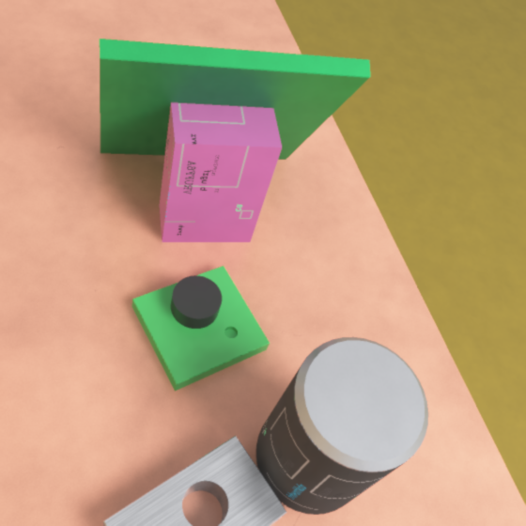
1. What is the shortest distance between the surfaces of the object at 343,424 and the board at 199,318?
4.3cm
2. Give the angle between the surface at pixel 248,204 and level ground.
90 deg
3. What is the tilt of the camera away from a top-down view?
35 deg
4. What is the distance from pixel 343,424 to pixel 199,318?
14.4cm
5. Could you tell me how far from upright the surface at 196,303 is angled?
90 deg
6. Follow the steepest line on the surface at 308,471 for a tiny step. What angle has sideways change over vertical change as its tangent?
0 deg
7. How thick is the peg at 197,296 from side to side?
3.5cm
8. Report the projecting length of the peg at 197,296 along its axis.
1.5cm
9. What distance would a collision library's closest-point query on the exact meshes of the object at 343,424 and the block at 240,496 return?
0.5cm
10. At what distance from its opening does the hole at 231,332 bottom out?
0.4cm
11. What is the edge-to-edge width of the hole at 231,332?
0.9cm
